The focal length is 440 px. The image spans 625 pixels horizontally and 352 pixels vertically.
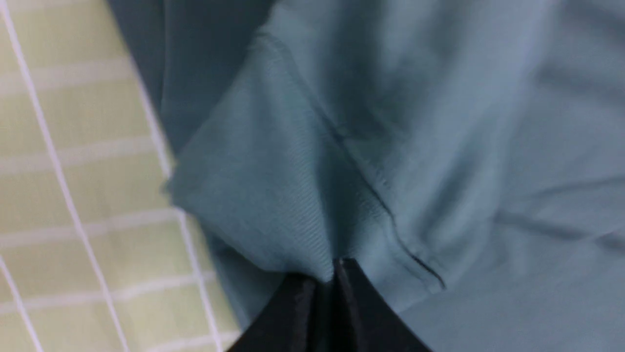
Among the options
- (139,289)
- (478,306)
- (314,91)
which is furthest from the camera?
(478,306)

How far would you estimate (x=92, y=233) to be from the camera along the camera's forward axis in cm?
22.1

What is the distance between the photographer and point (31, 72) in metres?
0.205

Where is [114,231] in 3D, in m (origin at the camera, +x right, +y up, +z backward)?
(-0.100, -0.025, -0.223)

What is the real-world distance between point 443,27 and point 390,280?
0.425ft

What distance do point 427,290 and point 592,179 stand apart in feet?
0.355

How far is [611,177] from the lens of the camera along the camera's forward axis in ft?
0.792

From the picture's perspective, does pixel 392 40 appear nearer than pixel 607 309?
Yes

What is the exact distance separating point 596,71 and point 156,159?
8.96 inches

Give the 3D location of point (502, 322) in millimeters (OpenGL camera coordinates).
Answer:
(110, -83, -259)

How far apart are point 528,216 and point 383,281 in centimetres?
9.1

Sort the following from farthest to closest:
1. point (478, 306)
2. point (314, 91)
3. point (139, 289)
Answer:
point (478, 306), point (139, 289), point (314, 91)

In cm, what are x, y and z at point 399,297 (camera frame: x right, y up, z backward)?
(4.7, -6.4, -24.3)

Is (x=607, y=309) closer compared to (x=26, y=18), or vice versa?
(x=26, y=18)

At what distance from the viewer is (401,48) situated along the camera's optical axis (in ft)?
0.672

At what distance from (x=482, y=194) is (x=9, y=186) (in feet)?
0.785

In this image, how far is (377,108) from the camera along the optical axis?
20.7 centimetres

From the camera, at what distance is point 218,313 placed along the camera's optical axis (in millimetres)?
237

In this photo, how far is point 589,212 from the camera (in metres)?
0.247

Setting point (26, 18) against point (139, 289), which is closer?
point (26, 18)

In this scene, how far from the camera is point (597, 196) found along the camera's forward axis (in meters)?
0.245

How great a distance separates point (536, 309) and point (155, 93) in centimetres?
24.1

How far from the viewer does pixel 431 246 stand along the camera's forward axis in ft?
0.780
